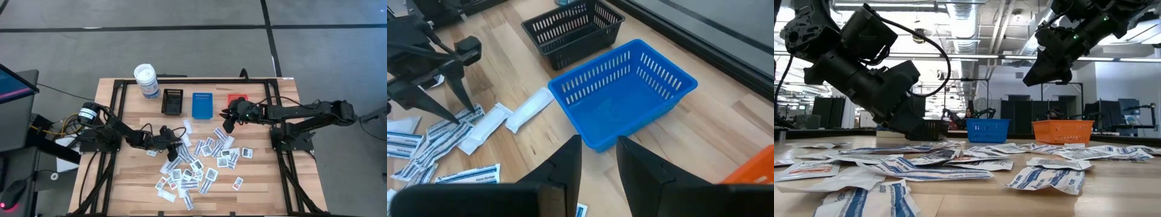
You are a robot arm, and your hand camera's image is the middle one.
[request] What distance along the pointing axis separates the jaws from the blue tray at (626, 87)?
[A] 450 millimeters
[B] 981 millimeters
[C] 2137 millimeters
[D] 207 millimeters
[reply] D
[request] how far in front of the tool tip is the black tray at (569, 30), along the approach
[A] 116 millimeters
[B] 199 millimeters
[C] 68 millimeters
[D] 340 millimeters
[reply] D
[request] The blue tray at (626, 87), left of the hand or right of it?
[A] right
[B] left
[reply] A
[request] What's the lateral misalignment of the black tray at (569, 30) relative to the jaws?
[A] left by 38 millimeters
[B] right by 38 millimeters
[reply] A
